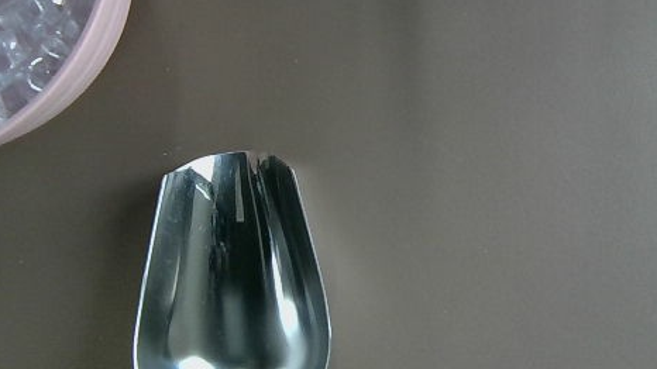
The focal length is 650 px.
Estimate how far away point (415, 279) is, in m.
0.354
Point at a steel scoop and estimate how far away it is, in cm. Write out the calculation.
Position in the image: (230, 352)
Endpoints: (136, 328), (329, 328)
Size in the image = 329 − 136 = 193 px
Physical size ≈ 9.5 cm
Depth = focal length × physical size ÷ size in the image = 650 × 9.5 ÷ 193 = 32.0 cm
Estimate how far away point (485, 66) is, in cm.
35.6
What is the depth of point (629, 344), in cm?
35.0
